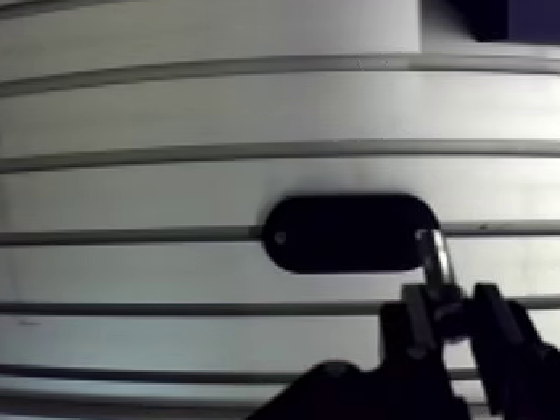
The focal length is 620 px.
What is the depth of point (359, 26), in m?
0.334
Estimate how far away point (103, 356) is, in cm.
39.8
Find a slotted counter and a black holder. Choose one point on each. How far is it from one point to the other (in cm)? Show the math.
Slotted counter: at (145, 119), depth ≈ 35.0 cm
Black holder: at (338, 234), depth ≈ 35.8 cm
Gap in the image plane ≈ 13.4 cm
Depth gap = 35.8 - 35.0 = 0.8 cm
Distance = √(gap in the image plane² + depth gap²) = √(13.4² + 0.8²) = 13.4 cm
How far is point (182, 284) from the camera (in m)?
0.381
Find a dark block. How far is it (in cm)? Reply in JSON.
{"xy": [533, 7], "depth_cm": 26.4}
